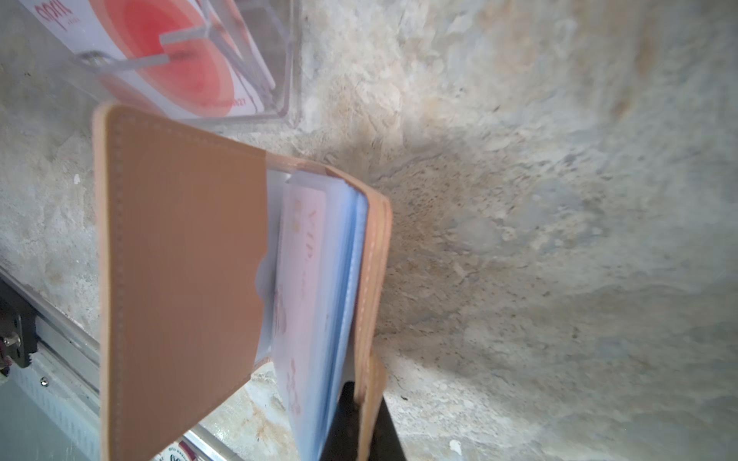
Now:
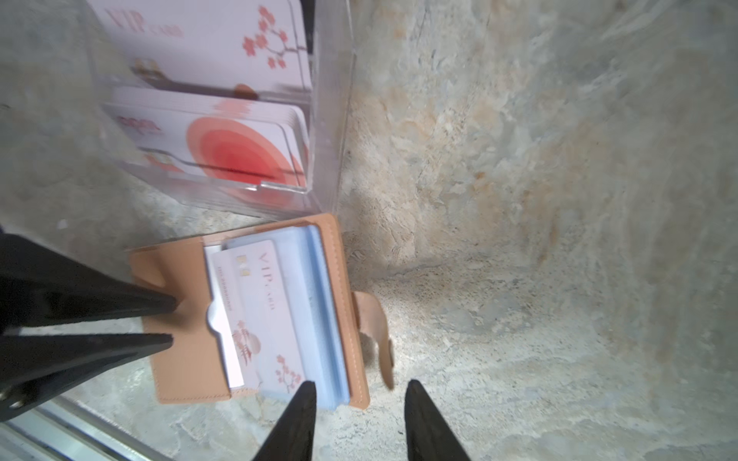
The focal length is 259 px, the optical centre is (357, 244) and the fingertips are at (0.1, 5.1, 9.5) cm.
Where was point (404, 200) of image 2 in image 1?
[382, 65]
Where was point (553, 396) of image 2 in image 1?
[653, 353]
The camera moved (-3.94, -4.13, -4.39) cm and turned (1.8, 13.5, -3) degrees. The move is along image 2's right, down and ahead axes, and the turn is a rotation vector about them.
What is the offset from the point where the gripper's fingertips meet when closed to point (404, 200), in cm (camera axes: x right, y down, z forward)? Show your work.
Match in image 1: (382, 65)
Lens distortion: small
Corrected for the turn = (382, 65) rotated by (-1.8, -13.5, 3) degrees = (330, 77)
Shift in y = 77 - 200 = -123 px
Pixels from centre = 77 - 244 = -167 px
Depth = (focal length * move down - pixels from centre * move ahead) / shift = (259 * (-4.13) - (-167) * (-4.39)) / (-123) = (-1069.67 - 733.13) / (-123) = -1802.8 / (-123) = 14.7 cm
Right of the camera ~ 2.6 cm
Down from the camera ~ -2.3 cm
Offset = (right, down, depth) - fingertips = (2.6, -2.3, 14.7) - (0.1, 5.1, 9.5) = (2.5, -7.4, 5.2) cm
Is that point where the fingertips would close? no
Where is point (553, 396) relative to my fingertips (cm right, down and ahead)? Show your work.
Match in image 1: (653, 353)
Lens distortion: small, but non-square pixels can throw off triangulation
Depth by eye ~ 15.5 cm
Right of the camera ~ 11.8 cm
Down from the camera ~ 8.5 cm
Offset = (right, down, depth) - fingertips = (11.8, 8.5, 15.5) - (0.1, 5.1, 9.5) = (11.7, 3.4, 6.0) cm
Is that point where the fingertips would close? no
